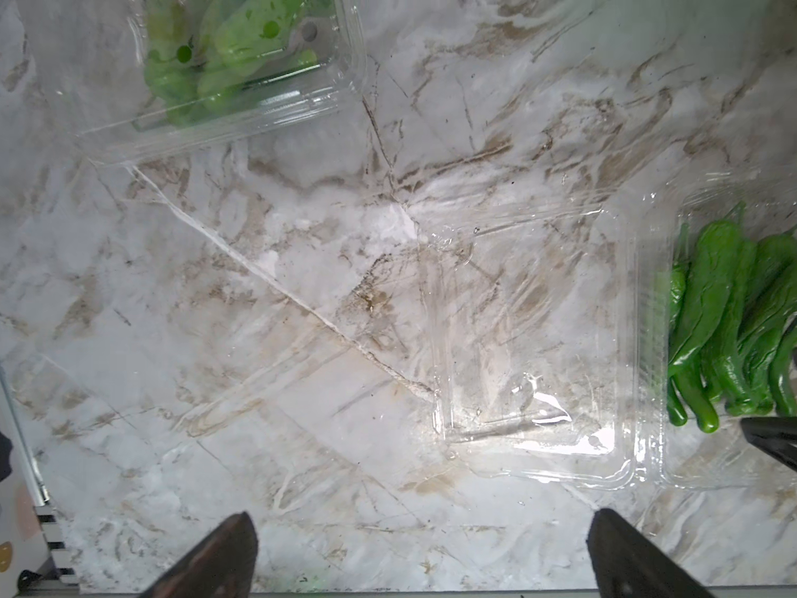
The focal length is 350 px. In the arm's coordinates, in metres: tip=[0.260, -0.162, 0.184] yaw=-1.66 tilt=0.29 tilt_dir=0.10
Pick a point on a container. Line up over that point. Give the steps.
Container: at (161, 75)
Spot straight below the gripper: (437, 353)
Offset right in the picture ≈ -0.149 m
Offset up in the picture ≈ 0.159 m
Picture right, in the arm's axes = (cos(yaw), sin(yaw)) = (cos(-1.66), sin(-1.66)) = (-0.089, -0.996)
Picture up, in the arm's axes = (-sin(yaw), cos(yaw)) = (0.996, -0.089)
Move = offset right * picture right + offset up * picture up = -0.149 * (-0.089, -0.996) + 0.159 * (0.996, -0.089) = (0.172, 0.134) m
Goal = tip + move = (0.260, -0.162) + (0.172, 0.134) = (0.432, -0.028) m
Length of the move = sqrt(0.172^2 + 0.134^2) = 0.218 m
Already lined up (within 0.02 m)? 0.218 >= 0.02, so no
